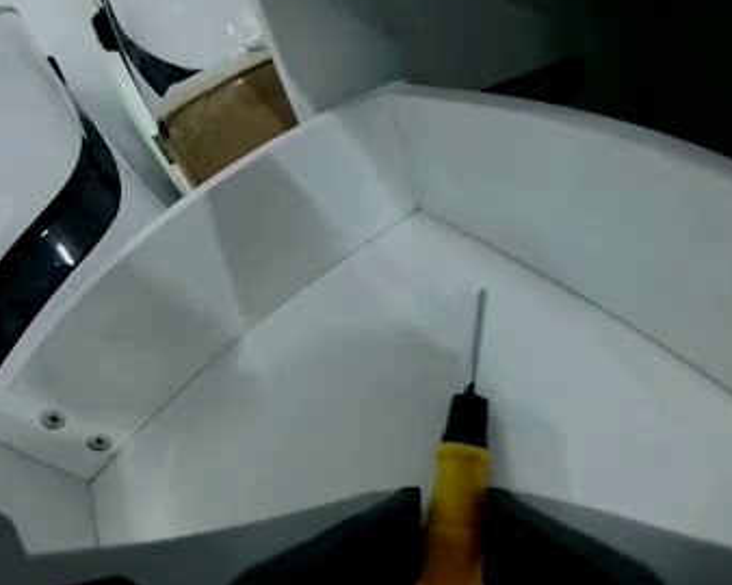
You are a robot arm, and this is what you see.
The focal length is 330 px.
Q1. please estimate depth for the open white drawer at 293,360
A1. 175 mm

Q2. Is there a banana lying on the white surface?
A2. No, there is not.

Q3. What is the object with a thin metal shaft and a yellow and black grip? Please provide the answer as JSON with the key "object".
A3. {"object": "screwdriver"}

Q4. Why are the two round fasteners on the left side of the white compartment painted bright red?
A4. The two fasteners are not red; they are metallic grey.

